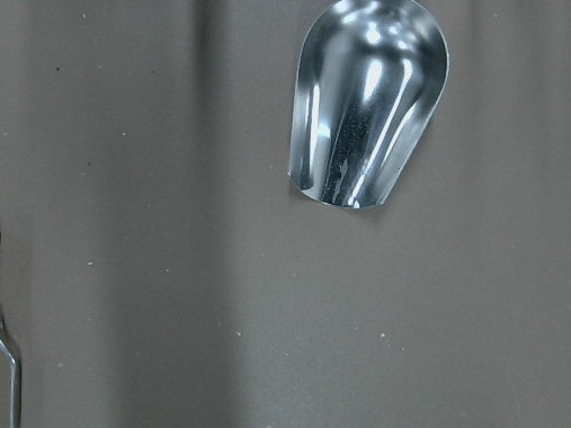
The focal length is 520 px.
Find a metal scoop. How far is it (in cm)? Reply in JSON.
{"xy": [373, 56], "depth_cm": 35.2}
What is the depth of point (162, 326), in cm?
37.5
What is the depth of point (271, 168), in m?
0.38
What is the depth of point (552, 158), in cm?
37.9
